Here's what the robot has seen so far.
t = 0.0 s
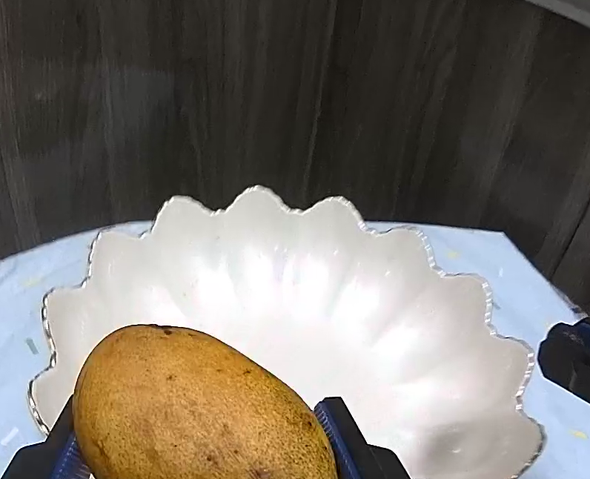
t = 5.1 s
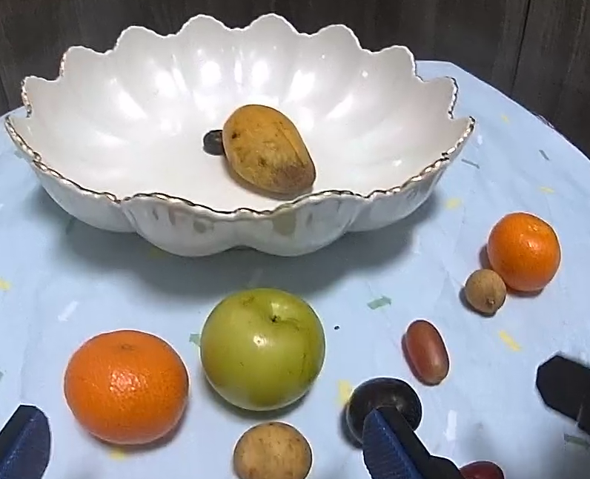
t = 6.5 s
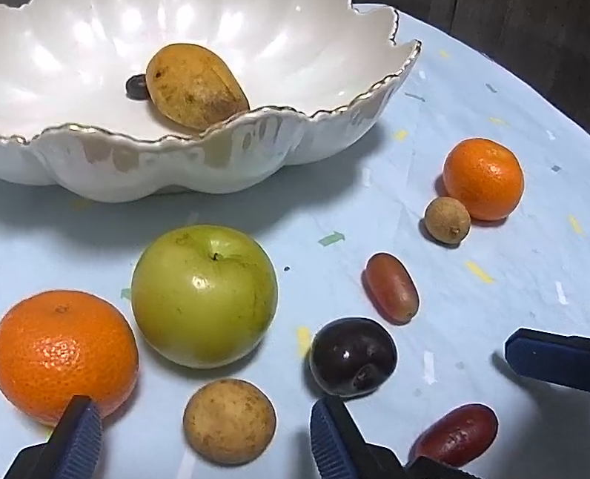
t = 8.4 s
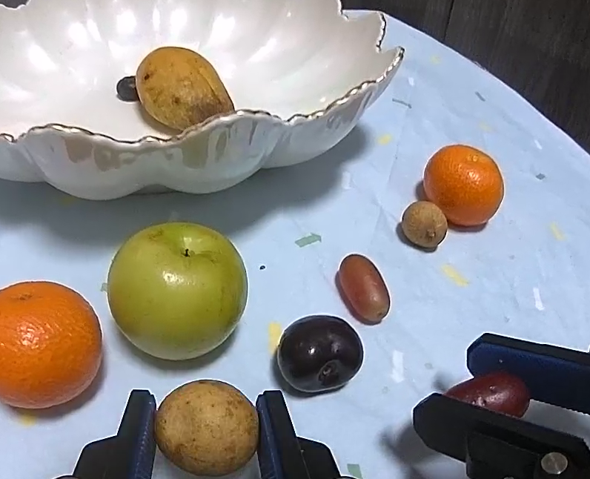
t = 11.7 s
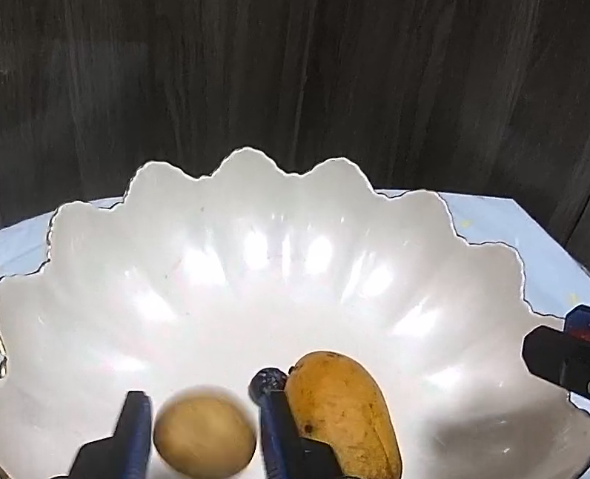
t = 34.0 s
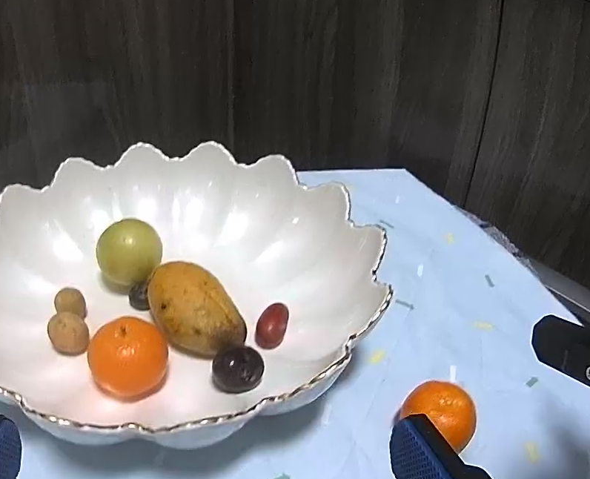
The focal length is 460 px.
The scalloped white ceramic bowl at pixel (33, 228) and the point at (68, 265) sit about 40mm from each other.
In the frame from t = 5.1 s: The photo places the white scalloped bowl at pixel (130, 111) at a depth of 324mm.
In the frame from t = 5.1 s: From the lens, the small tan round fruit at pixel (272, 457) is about 140mm away.
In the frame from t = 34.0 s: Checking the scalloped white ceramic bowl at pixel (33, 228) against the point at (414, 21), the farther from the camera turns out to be the point at (414, 21).
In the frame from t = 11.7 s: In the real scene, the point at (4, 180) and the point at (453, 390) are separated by 363mm, point to point.
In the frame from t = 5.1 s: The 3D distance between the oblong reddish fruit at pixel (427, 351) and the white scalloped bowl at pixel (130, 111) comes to 270mm.
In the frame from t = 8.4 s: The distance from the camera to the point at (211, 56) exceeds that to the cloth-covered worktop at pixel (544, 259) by 102mm.
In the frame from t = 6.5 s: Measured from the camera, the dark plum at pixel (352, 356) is 139mm away.
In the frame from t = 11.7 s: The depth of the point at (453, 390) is 238mm.
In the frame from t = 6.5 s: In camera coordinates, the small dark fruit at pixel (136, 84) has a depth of 258mm.
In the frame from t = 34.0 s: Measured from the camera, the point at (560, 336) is 149mm away.
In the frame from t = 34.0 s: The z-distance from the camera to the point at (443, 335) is 314mm.
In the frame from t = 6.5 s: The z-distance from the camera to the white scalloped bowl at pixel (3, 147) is 140mm.
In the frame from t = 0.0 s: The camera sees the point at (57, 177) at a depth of 380mm.
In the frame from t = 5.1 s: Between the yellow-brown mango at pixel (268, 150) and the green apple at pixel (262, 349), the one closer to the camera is the green apple.
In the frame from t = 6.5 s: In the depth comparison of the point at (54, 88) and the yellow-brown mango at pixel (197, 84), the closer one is the yellow-brown mango at pixel (197, 84).
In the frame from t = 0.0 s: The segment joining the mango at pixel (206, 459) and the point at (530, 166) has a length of 497mm.
